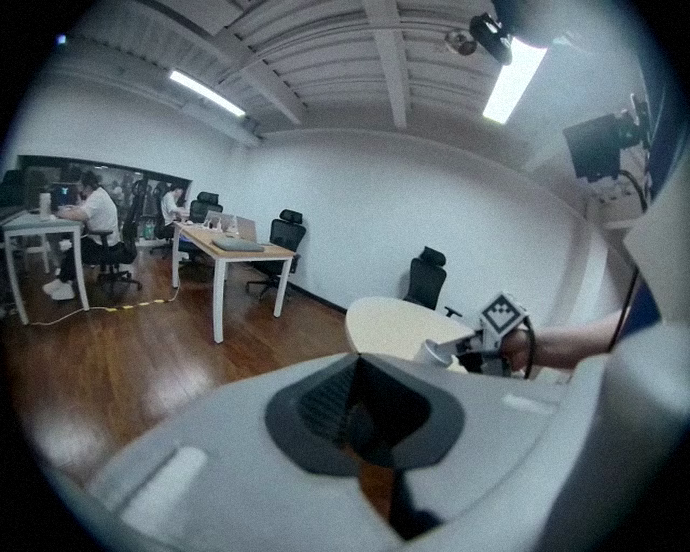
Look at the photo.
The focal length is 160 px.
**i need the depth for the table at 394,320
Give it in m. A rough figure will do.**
0.7 m.

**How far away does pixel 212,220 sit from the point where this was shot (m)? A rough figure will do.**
1.2 m.

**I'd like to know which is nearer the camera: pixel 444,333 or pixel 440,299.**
Pixel 444,333.

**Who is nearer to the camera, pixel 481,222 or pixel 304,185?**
Pixel 481,222.

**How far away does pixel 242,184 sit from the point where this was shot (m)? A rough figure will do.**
2.4 m.

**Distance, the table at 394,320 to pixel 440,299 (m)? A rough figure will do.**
1.3 m.

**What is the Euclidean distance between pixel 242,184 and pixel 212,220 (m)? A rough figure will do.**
1.9 m.

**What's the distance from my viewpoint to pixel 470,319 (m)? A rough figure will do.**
1.7 m.

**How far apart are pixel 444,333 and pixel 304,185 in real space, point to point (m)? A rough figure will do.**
2.4 m.

